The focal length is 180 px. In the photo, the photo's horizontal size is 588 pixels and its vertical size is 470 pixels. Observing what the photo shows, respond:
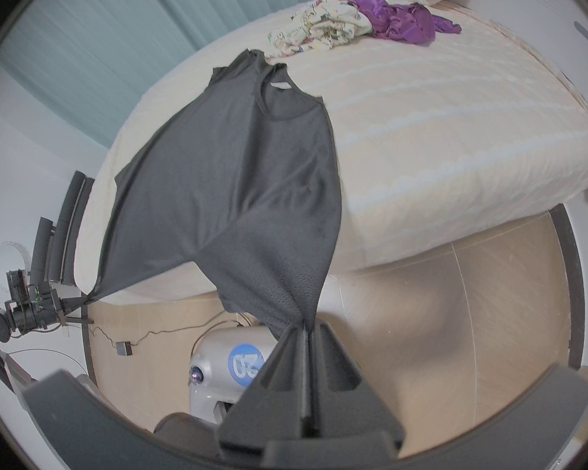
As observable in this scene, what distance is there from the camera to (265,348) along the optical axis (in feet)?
1.10

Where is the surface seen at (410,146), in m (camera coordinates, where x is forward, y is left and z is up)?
(0.163, -0.131, 0.099)

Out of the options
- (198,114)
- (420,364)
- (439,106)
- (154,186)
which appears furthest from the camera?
(420,364)

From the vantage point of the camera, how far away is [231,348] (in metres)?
0.36

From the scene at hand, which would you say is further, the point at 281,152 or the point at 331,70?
the point at 331,70

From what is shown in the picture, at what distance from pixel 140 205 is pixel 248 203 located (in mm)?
273

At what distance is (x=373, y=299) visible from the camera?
514 mm

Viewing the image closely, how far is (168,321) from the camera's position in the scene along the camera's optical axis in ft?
2.52

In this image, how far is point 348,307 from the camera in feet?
1.75

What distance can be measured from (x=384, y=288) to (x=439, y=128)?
478 millimetres

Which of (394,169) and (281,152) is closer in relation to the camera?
(394,169)

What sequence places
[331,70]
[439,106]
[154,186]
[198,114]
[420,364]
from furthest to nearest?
[420,364] > [198,114] > [154,186] > [331,70] > [439,106]

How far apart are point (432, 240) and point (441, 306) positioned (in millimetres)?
388

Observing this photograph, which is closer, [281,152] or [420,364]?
[281,152]

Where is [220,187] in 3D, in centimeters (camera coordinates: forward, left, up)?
(21.9, 9.6, 6.0)

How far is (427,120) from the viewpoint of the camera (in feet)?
0.53

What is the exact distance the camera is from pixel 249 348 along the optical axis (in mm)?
346

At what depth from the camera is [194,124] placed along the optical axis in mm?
323

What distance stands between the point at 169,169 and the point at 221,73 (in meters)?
0.30

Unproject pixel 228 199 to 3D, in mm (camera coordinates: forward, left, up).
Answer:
(204, 78, 41)

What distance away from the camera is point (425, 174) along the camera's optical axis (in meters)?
0.16

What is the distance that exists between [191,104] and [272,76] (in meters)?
0.25

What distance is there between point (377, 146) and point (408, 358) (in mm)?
595
